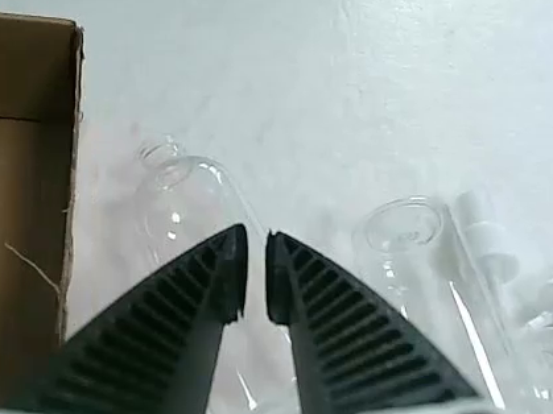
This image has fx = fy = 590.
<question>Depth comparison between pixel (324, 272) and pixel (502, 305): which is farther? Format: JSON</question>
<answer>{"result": "pixel (502, 305)"}</answer>
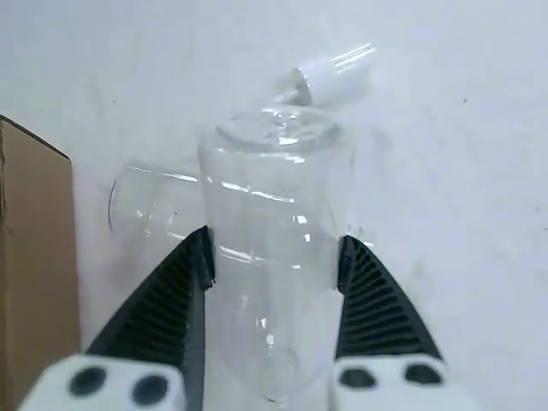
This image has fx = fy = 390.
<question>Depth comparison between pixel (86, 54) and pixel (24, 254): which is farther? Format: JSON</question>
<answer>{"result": "pixel (86, 54)"}</answer>
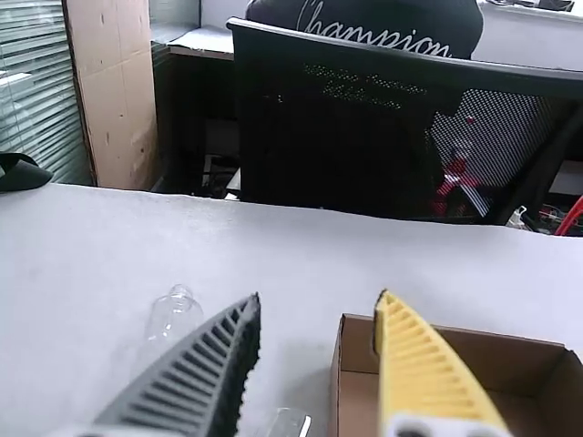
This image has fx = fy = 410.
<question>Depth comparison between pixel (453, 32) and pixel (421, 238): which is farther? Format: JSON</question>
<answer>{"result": "pixel (453, 32)"}</answer>
